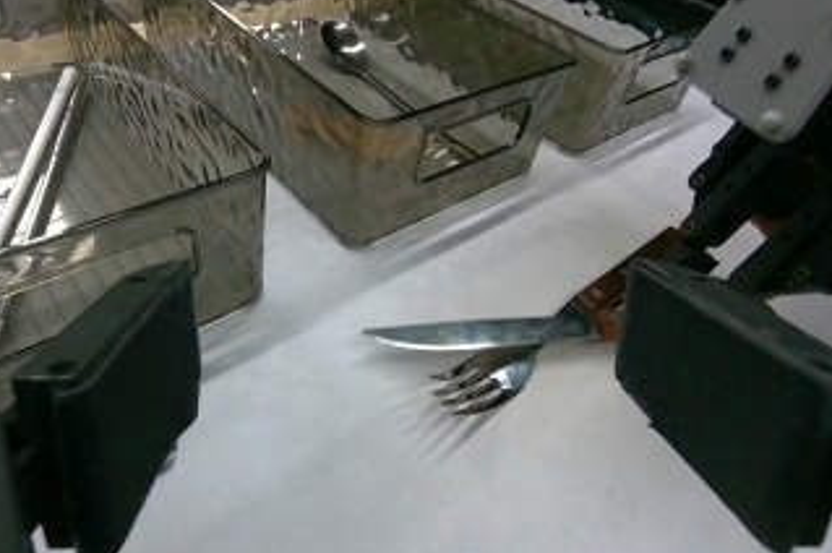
Distance of the fork from the lens?
A: 13.3 centimeters
B: 7.3 centimeters
C: 24.3 centimeters
Answer: C
I'm curious how wide the fork is.
A: 1.1 centimeters
B: 2.3 centimeters
C: 0.5 centimeters
D: 0.2 centimeters
Answer: B
